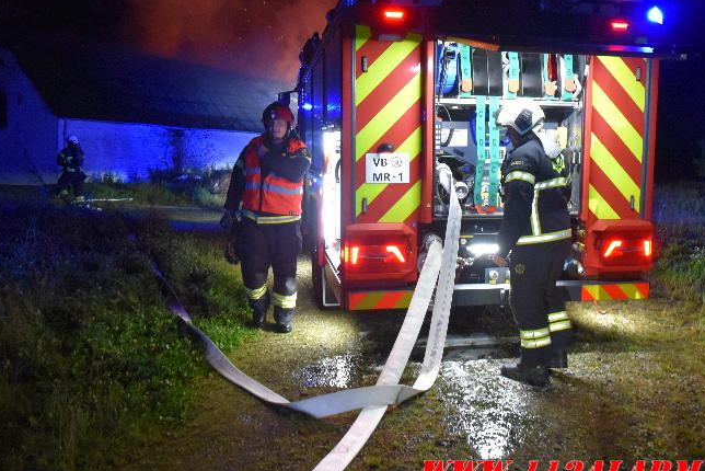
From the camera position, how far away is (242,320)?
5.41m

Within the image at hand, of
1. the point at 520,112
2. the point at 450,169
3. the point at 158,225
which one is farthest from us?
the point at 158,225

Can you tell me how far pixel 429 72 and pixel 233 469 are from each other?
282 centimetres

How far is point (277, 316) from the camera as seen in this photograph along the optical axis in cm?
521

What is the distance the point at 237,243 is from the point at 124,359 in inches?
63.7

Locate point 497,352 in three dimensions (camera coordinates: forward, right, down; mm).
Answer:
(4477, 1093, 877)

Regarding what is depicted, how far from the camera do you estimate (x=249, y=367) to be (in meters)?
4.28

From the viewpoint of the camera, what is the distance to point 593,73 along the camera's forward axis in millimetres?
4326

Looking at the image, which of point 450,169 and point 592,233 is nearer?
point 592,233

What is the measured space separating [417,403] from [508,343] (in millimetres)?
1409

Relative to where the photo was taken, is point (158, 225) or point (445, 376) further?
point (158, 225)

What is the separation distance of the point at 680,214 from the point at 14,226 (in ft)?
43.7

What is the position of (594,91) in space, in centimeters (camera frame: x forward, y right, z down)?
(434, 179, -106)

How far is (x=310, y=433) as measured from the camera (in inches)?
126

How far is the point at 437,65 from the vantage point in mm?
4589

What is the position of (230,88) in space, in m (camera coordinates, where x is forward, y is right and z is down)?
(32.24, -6.56, -7.93)

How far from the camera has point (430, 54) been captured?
4143mm

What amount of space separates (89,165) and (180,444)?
74.3 feet

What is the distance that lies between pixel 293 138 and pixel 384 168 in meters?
1.25

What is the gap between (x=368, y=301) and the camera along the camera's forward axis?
427cm

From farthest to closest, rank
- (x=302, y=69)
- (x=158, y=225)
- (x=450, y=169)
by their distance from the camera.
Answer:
(x=158, y=225)
(x=302, y=69)
(x=450, y=169)

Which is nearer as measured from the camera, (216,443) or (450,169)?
(216,443)

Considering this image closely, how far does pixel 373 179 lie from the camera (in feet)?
13.7
